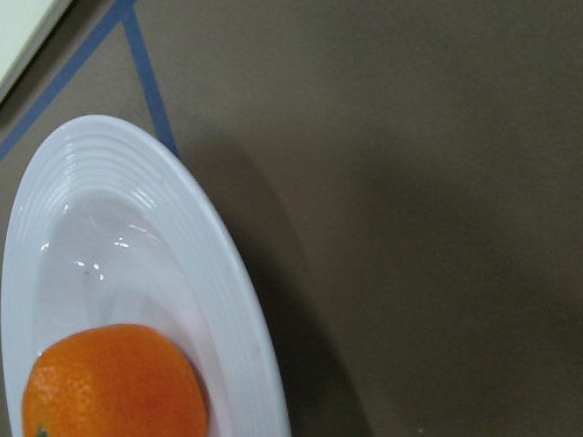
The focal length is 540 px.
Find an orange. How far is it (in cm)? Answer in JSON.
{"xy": [116, 409], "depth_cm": 17.7}
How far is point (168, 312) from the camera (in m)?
0.215
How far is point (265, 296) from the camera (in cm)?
19.7
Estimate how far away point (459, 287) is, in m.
0.148
